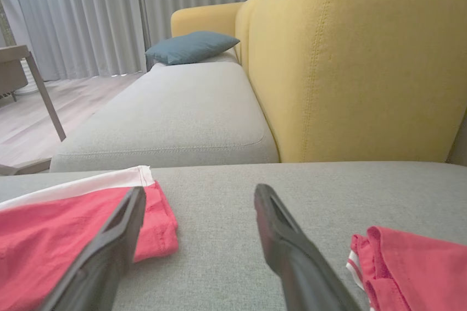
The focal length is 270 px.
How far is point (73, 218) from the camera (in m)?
0.262
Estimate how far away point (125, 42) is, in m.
3.507
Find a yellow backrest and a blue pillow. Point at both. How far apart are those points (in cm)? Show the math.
Yellow backrest: at (365, 45), depth ~ 41.9 cm
Blue pillow: at (185, 49), depth ~ 157.3 cm
Offset across the image ~ 61.2 cm
Depth offset = 157.3 - 41.9 = 115.4 cm
Distance = sqrt(offset across the image**2 + depth offset**2) = sqrt(61.2**2 + 115.4**2) = 130.6 cm
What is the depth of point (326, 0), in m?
0.423
